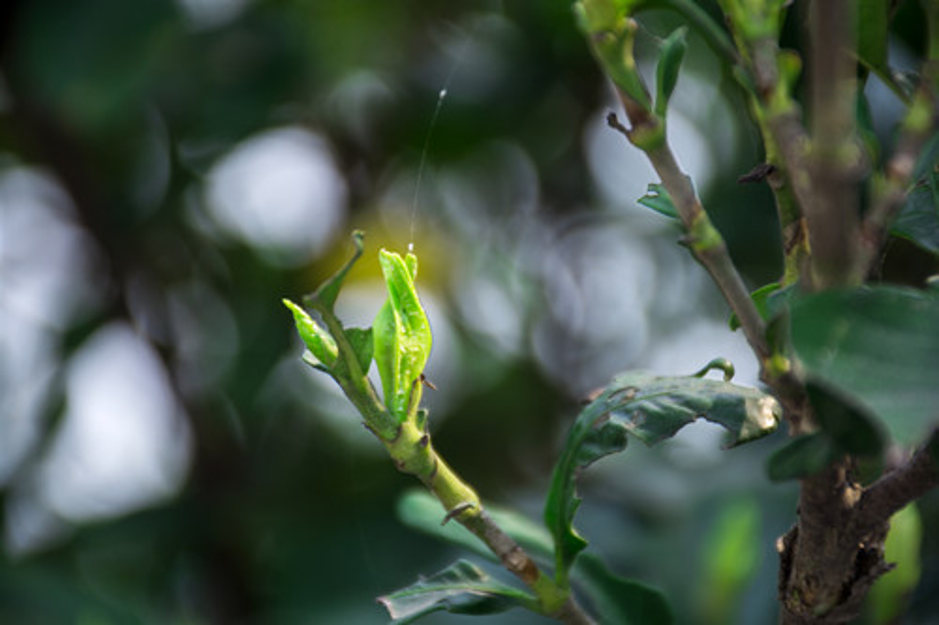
Query: The leaf located at (541, 548) nearer to the lens than the green stem located at (477, 520)? Yes or no?
Result: no
Query: dist the green stem located at (477, 520) to the green leaf located at (650, 426)? A rough figure will do.
Result: about 38 mm
Query: If you stretched a string from the unfurling leaf located at (400, 336) straight to the plant stem located at (703, 235), how long would it be? A rough figure will do.
Result: about 60 mm
Query: Looking at this photo, what's the depth of the unfurling leaf located at (400, 336)? A rough figure will do.
Result: about 316 mm
